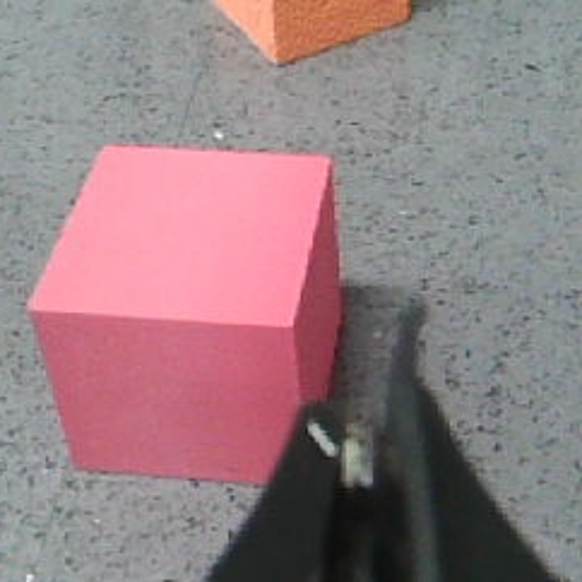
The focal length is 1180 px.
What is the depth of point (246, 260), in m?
0.28
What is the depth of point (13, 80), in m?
0.45
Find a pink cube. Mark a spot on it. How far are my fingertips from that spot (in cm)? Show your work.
Where the fingertips would meet: pixel (376, 489), depth ≈ 11.7 cm
Pink cube: pixel (186, 306), depth ≈ 26.7 cm
Ahead = object depth − fingertip depth = 26.7 − 11.7 = 15.0 cm
Right of the fingertips ≈ -3.9 cm
Down from the fingertips ≈ 0.0 cm
Distance = √(ahead² + right² + down²) = √(15.0² + (-3.9)² + 0.0²) = 15.5 cm
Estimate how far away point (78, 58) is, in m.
0.46
